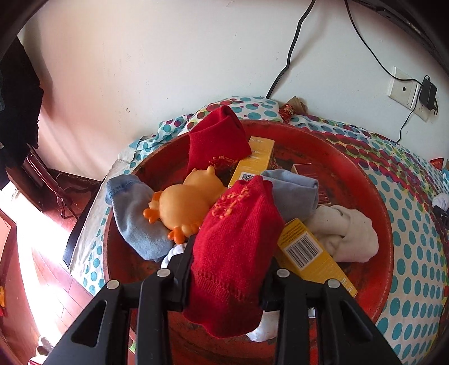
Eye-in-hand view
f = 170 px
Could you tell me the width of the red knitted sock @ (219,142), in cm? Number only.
6.2

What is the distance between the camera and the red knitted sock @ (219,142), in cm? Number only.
16.0

